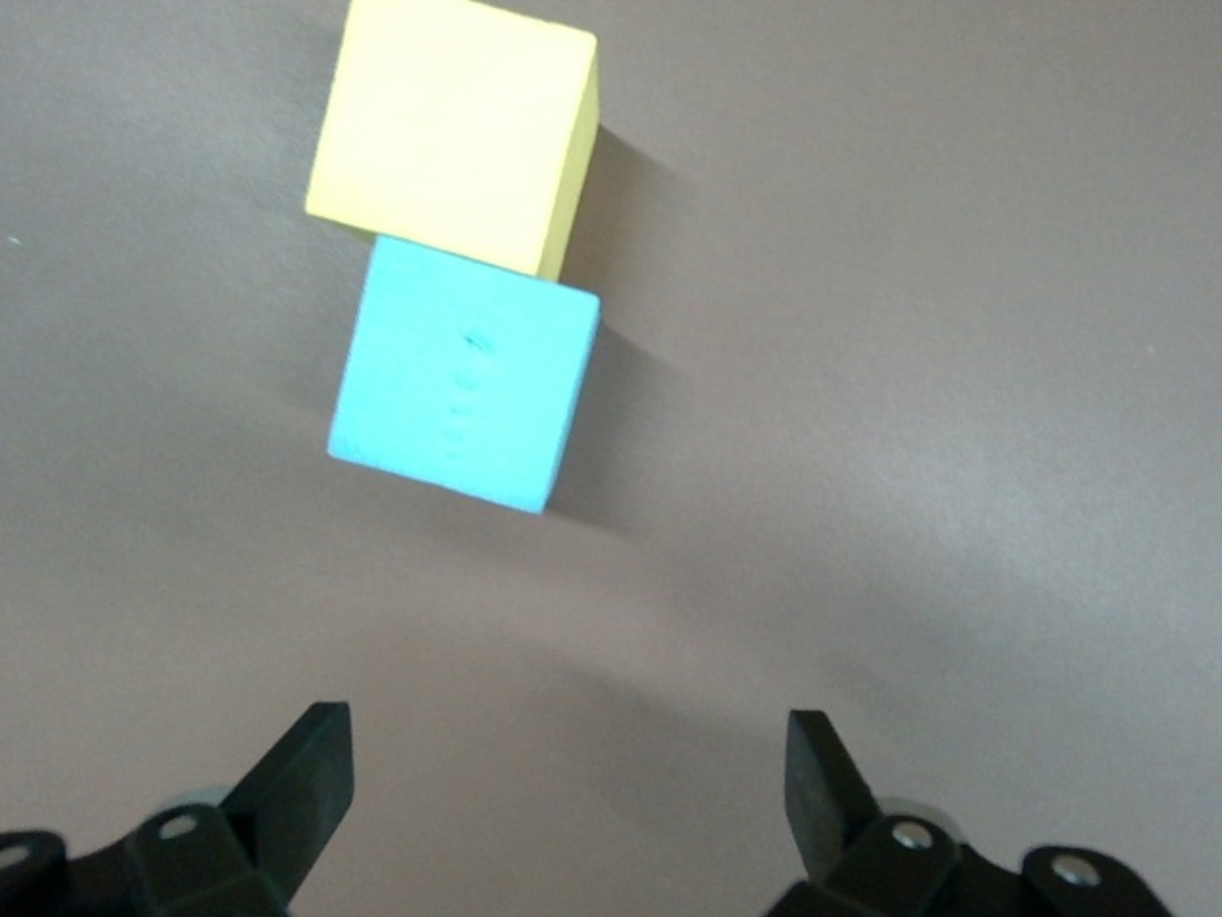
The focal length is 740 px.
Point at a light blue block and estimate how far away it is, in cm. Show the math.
Position in the image: (468, 354)
Edge pixels: (352, 344), (573, 406)
Size in the image = √((573 − 352)² + (406 − 344)²) = 230 px
Real size ≈ 5.9 cm
Distance = focal length × real size / size in the image = 740 × 5.9 / 230 = 19.0 cm
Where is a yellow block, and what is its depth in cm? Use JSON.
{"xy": [455, 144], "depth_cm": 18.2}
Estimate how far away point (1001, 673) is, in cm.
27.0
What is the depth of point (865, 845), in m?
0.103
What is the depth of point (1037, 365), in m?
0.256
